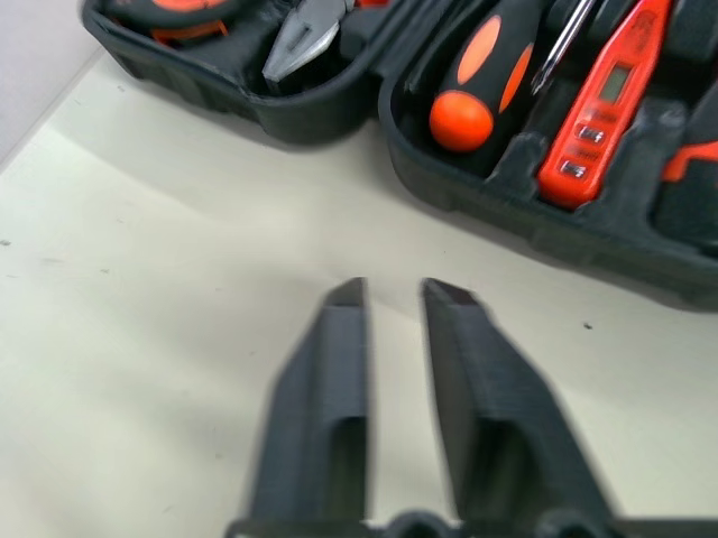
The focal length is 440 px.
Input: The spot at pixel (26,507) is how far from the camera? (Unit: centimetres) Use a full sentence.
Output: Relative to the camera, the spot at pixel (26,507) sits at a depth of 12.9 cm.
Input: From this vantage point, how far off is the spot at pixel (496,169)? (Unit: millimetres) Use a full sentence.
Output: Looking through the camera, the spot at pixel (496,169) is about 130 mm away.
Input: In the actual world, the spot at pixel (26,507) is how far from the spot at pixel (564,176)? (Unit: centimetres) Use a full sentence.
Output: The actual distance between the spot at pixel (26,507) and the spot at pixel (564,176) is close to 18.4 cm.
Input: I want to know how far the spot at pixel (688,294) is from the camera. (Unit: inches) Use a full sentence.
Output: Seen from the camera, the spot at pixel (688,294) lies at a depth of 4.7 in.
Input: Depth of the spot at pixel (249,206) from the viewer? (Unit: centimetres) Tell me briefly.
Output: The spot at pixel (249,206) sits 15.6 cm from the camera.
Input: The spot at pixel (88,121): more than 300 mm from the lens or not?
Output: nope
